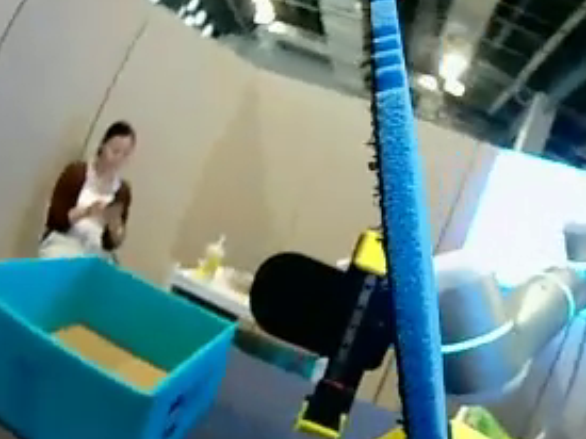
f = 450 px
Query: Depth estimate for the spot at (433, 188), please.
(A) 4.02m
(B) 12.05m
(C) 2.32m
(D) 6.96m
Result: C
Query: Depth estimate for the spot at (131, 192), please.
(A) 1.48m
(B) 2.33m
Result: B
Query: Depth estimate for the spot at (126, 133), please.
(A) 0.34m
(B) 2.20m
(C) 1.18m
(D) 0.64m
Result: B
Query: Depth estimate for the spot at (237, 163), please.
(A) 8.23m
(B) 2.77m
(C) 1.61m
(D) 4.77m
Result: B
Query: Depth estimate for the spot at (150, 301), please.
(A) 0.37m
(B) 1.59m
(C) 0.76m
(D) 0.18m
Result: C
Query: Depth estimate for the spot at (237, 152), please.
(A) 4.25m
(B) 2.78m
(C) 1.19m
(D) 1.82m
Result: B
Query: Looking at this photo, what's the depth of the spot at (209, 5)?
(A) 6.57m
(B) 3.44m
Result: A
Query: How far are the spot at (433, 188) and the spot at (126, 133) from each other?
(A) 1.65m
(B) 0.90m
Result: A
